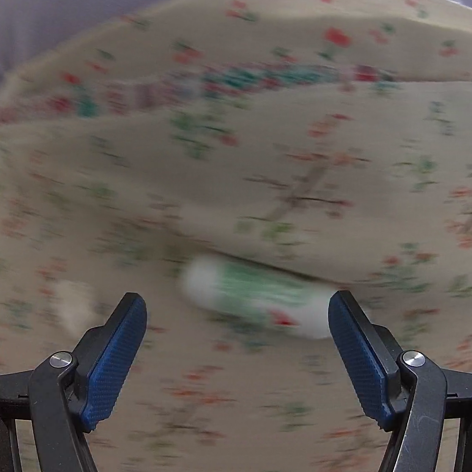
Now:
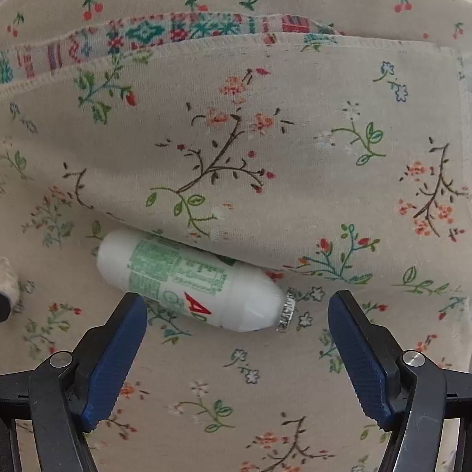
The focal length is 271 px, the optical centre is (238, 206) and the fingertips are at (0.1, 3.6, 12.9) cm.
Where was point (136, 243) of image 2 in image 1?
[222, 266]
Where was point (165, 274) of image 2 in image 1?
[252, 293]
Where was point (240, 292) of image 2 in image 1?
[316, 305]
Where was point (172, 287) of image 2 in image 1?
[258, 304]
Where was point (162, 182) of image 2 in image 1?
[254, 213]
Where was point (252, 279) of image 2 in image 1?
[327, 293]
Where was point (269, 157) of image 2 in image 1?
[347, 188]
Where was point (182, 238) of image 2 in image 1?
[270, 260]
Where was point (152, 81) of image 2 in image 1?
[246, 124]
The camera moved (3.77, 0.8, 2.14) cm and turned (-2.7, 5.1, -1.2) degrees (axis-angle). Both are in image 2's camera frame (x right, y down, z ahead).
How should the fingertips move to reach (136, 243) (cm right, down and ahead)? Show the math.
Same point in image 1: (222, 266)
Lens distortion: too large to triangulate
Estimated depth ≈ 15.8 cm
Right of the camera ≈ -6.3 cm
Down from the camera ≈ 2.3 cm
From the fingertips = (right, down, depth) − fingertips = (-6.3, 2.3, 15.8) − (0.1, 3.6, 12.9) = (-6.4, -1.3, 2.9) cm
Would the fingertips close on that exact spot? no
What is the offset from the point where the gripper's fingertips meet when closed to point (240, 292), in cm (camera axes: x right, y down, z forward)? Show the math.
Same point in image 1: (316, 305)
Lens distortion: too large to triangulate
Estimated depth ≈ 14.3 cm
Right of the camera ≈ 0.1 cm
Down from the camera ≈ 4.7 cm
From the fingertips = (right, down, depth) − fingertips = (0.1, 4.7, 14.3) − (0.1, 3.6, 12.9) = (0.0, 1.1, 1.4) cm
Would the fingertips close on that exact spot? maybe
